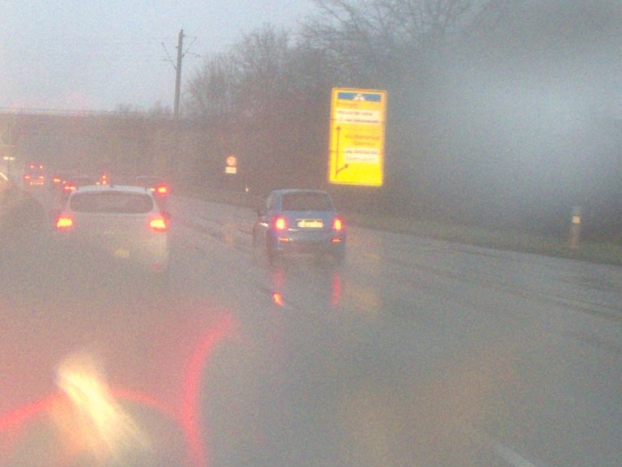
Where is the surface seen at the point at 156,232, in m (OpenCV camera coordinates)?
(-2.11, -0.01, 17.84)

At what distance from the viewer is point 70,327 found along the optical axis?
17.5 meters

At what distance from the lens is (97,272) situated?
1759 cm

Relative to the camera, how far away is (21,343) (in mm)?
17446

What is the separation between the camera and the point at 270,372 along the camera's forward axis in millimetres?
60957

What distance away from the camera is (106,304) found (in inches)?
695

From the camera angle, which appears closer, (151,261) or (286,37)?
(151,261)

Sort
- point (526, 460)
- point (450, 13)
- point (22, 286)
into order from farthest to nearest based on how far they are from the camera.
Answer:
point (450, 13), point (22, 286), point (526, 460)

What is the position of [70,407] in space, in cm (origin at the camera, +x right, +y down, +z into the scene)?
(-324, 225, 1752)

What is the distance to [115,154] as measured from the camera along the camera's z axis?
1756 cm

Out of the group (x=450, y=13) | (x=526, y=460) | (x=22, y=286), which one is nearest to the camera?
(x=526, y=460)

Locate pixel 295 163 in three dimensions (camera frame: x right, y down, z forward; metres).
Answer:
(-0.78, -3.09, 61.17)

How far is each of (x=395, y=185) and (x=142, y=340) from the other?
1739 inches

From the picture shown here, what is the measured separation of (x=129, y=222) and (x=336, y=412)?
4399 cm

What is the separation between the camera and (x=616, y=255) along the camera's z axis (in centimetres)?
3125

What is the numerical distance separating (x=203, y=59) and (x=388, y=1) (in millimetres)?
8826

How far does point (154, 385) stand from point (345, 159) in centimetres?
4399

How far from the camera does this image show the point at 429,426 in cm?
6057

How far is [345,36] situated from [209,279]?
1726 inches

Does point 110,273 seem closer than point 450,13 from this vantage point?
Yes

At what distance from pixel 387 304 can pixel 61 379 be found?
44267 millimetres

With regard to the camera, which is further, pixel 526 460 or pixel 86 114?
pixel 86 114

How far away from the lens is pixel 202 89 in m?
60.7
